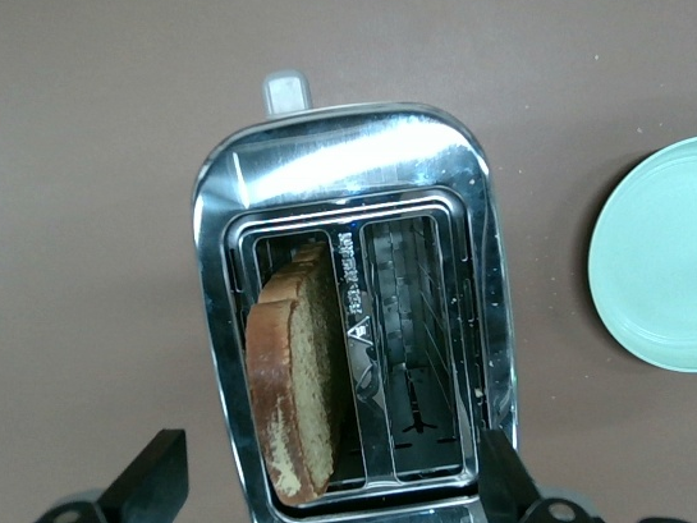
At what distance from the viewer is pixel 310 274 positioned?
26.5 centimetres

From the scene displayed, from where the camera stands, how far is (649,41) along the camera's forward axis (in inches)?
15.39

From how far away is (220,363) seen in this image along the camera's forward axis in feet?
0.826

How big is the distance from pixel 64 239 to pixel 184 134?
0.139 metres

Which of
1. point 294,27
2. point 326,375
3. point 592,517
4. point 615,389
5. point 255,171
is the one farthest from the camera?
point 615,389

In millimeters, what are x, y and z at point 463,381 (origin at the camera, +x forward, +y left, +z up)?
(252, -59, -61)

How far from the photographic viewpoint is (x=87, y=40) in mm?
402

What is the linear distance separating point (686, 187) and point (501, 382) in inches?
11.16

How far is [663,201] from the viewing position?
0.405m

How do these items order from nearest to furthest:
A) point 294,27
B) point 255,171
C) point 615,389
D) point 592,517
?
1. point 592,517
2. point 255,171
3. point 294,27
4. point 615,389

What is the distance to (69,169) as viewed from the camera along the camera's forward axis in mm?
420

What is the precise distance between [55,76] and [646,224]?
1.663 ft

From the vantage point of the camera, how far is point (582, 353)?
1.435 ft

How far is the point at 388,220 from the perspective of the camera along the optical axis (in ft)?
0.776

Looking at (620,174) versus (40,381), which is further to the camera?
(40,381)

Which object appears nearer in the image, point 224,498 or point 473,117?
point 473,117

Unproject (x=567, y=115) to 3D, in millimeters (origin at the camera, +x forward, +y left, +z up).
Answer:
(403, -182, 122)

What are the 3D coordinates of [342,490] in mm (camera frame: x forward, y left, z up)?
(263, 3, -121)

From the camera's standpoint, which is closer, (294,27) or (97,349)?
(294,27)

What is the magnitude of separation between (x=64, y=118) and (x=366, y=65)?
0.830 ft

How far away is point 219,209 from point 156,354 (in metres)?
0.258

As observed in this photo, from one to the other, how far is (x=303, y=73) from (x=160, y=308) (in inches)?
9.27

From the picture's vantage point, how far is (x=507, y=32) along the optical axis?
1.290 ft
